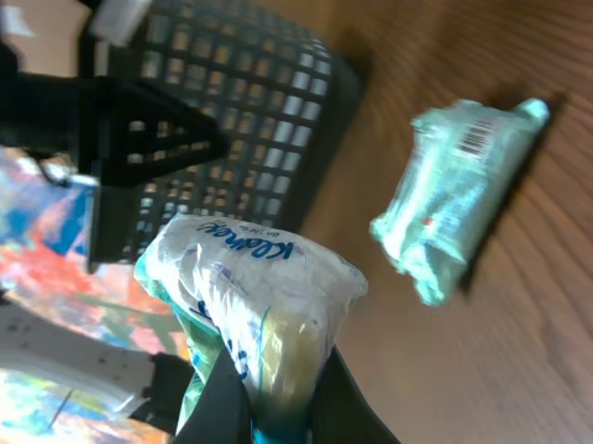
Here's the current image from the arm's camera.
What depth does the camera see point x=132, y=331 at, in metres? Approx. 1.278 m.
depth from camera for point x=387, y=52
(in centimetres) Approx. 43.8 cm.
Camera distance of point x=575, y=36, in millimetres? Approx. 216 mm.
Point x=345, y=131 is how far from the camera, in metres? Approx. 0.502 m.
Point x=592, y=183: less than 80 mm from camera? No.
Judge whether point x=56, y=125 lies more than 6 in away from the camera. Yes.
